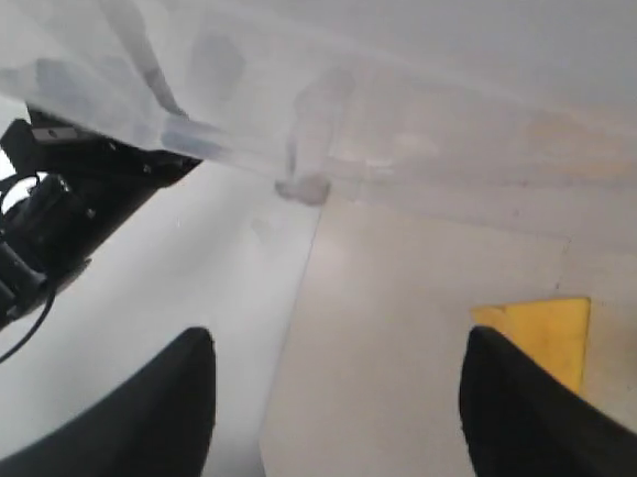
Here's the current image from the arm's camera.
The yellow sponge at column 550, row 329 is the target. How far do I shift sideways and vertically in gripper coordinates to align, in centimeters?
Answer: Right 10.5 centimeters / down 6.9 centimeters
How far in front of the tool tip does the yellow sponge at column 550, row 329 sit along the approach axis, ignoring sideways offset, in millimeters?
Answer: Around 126 millimeters
